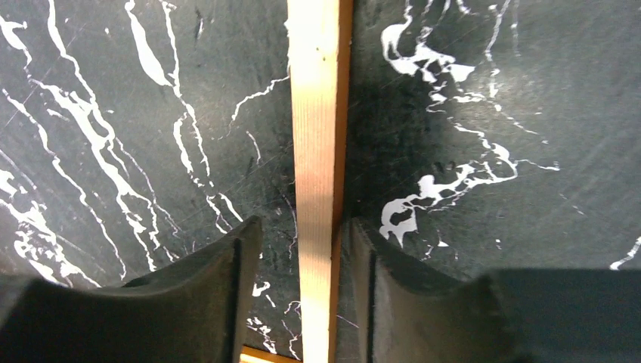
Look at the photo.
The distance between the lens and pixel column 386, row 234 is 151 millimetres.
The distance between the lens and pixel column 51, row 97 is 158 millimetres.
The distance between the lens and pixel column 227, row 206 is 168 millimetres.
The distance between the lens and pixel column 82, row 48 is 138 millimetres.
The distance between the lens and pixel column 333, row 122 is 109 millimetres.
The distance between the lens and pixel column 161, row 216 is 186 millimetres.
